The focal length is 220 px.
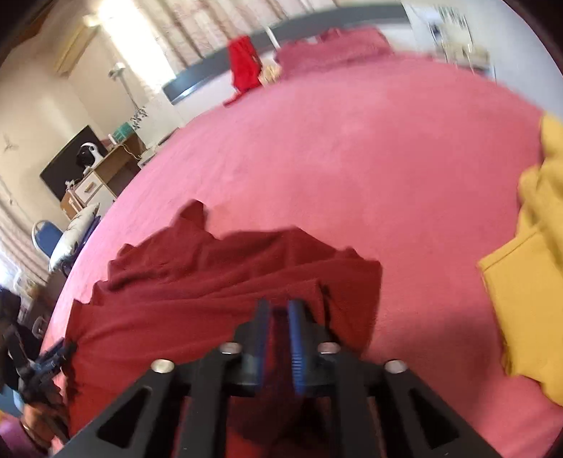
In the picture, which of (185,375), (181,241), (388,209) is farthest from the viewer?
(181,241)

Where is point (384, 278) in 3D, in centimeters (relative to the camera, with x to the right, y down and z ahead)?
(6.4, 3.0, 12.5)

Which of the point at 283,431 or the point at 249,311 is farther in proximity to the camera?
the point at 249,311

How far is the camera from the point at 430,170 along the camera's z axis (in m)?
0.17

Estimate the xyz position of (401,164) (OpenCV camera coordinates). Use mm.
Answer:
(117, -64, 186)

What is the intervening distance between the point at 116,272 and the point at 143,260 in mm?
63

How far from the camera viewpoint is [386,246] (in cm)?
13.9

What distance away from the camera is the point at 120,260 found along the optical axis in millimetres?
248

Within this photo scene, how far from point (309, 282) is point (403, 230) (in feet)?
0.26

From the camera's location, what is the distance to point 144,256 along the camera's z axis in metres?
0.24

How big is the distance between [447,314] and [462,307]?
11 millimetres

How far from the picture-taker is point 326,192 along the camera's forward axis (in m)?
0.20

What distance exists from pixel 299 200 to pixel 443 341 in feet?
0.56

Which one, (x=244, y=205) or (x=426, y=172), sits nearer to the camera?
(x=426, y=172)

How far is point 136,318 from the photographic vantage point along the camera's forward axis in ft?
0.56

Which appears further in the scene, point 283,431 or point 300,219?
point 300,219

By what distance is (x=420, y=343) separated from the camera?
89 mm

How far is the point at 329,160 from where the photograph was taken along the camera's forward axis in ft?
0.79

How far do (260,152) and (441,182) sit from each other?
10.64 inches

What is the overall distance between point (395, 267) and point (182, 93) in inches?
79.31

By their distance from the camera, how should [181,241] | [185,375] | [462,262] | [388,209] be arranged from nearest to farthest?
1. [185,375]
2. [462,262]
3. [388,209]
4. [181,241]

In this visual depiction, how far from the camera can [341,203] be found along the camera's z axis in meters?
0.19

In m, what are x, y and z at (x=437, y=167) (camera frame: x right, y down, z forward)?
(0.145, -0.060, 0.163)
